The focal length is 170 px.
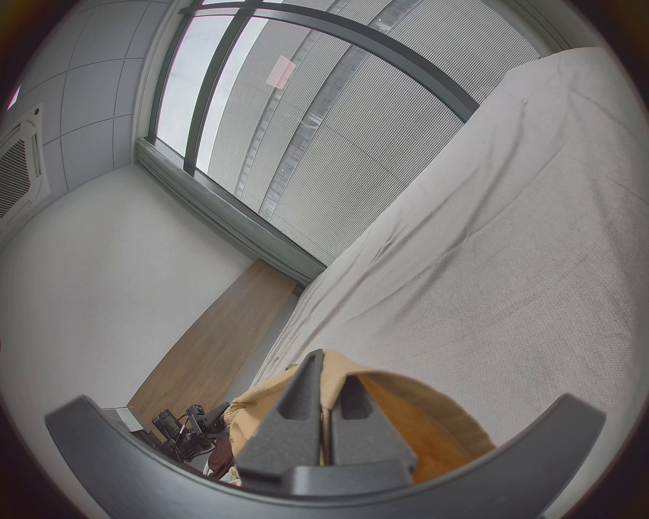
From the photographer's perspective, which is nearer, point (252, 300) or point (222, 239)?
point (252, 300)

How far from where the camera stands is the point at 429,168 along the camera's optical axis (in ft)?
2.087

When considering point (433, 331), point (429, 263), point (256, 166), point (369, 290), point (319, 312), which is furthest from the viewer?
point (256, 166)

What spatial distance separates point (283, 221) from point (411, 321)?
1236 millimetres

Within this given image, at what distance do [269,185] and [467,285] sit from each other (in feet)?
4.301

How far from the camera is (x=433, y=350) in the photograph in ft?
0.571

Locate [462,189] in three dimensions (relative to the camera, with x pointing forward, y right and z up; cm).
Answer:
(31.2, 31.2, 15.9)

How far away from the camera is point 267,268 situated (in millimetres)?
1398

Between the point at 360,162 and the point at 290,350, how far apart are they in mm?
1034

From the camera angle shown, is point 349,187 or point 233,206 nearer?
point 349,187

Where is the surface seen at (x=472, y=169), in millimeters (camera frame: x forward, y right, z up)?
(314, 359, 219)

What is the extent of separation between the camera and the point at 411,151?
0.801 meters

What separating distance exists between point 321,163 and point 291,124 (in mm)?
324

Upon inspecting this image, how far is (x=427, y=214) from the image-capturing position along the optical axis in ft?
1.340

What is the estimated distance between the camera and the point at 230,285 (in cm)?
114.8

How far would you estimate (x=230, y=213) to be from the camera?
1.220m

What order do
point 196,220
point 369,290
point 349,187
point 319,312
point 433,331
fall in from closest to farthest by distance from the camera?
point 433,331 < point 369,290 < point 319,312 < point 349,187 < point 196,220

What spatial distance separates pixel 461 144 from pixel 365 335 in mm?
704

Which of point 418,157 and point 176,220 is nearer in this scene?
point 418,157

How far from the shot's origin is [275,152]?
1055 mm

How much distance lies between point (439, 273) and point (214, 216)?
5.012 feet

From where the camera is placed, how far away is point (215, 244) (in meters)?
1.357

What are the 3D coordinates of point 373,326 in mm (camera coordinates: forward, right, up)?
(318, 96, -128)
